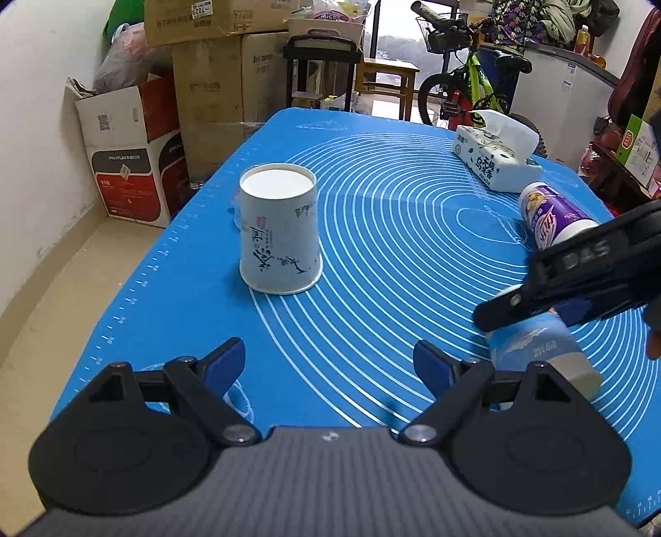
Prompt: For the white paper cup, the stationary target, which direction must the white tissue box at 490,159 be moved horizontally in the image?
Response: left

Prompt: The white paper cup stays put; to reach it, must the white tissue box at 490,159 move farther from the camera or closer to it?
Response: closer

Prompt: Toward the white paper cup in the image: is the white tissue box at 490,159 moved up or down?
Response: down

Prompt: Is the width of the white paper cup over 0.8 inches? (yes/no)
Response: yes

